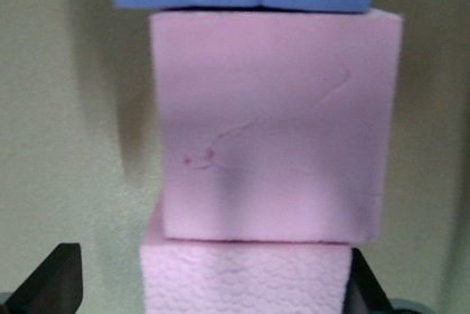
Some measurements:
The range from the camera to the pink block located at (x=274, y=101) is 10.8 cm.
The true width of the pink block located at (x=274, y=101) is 5.8 cm.
